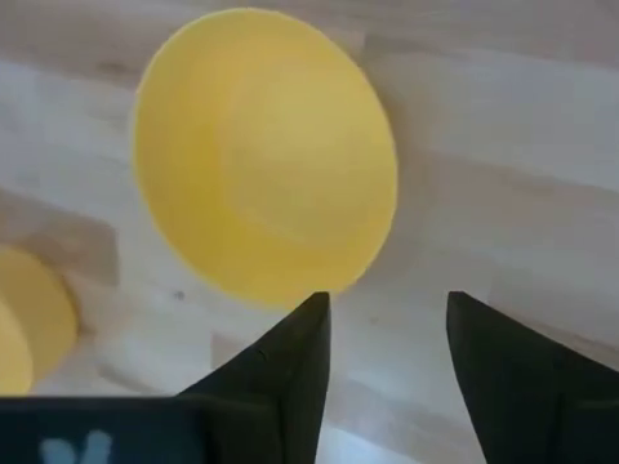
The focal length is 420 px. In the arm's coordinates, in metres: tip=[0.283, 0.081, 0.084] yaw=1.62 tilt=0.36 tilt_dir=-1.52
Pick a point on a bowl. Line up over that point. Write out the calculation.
Bowl: pixel (263, 155)
Spot straight below the gripper: (447, 205)
Error right in the picture: about -0.091 m
Error up in the picture: about 0.020 m
Picture right, in the arm's axes = (cos(yaw), sin(yaw)) = (cos(1.62), sin(1.62)) = (-0.049, 0.999)
Picture up, in the arm's axes = (-sin(yaw), cos(yaw)) = (-0.999, -0.049)
Move = error right * picture right + error up * picture up = -0.091 * (-0.049, 0.999) + 0.020 * (-0.999, -0.049) = (-0.016, -0.092) m
Goal = tip + move = (0.283, 0.081) + (-0.016, -0.092) = (0.267, -0.011) m
Distance to move = sqrt((-0.016)^2 + (-0.092)^2) = 0.093 m
Lined up to begin with (within 0.02 m)? 0.093 >= 0.02, so no
